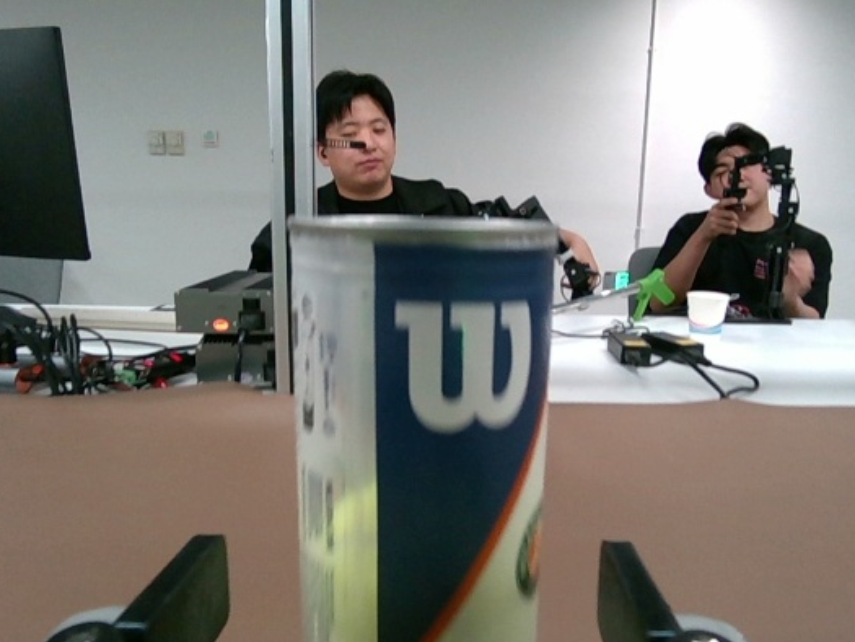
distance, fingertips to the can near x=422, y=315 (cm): 7.0
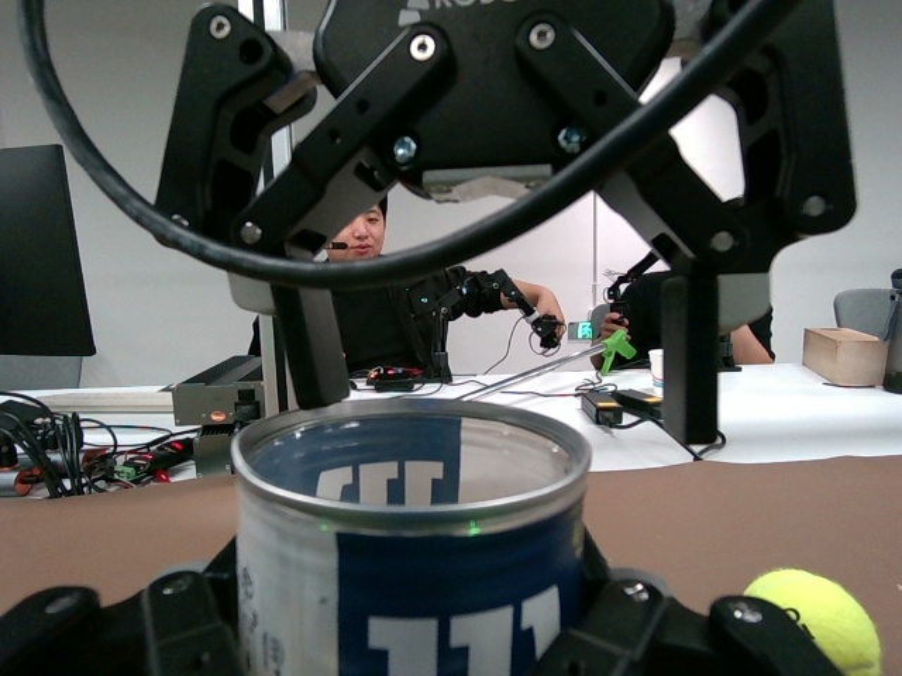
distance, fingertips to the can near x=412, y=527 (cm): 8.3
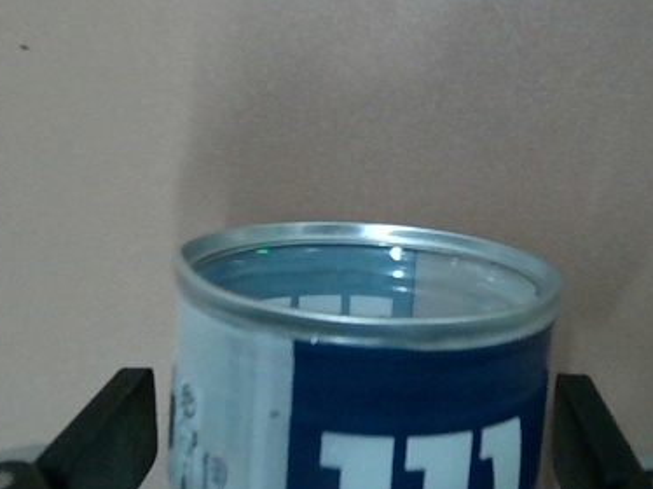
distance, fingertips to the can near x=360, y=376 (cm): 7.1
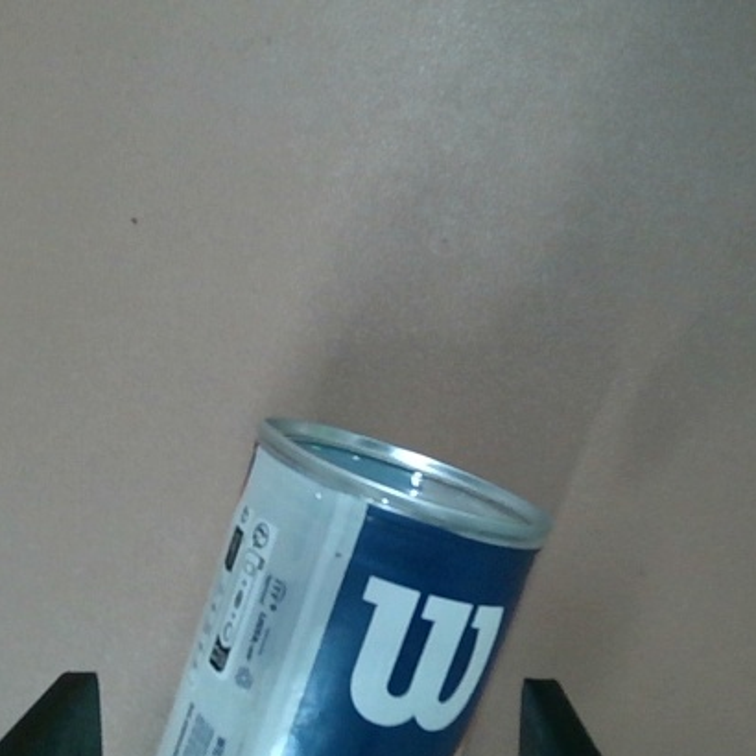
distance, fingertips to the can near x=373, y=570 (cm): 4.5
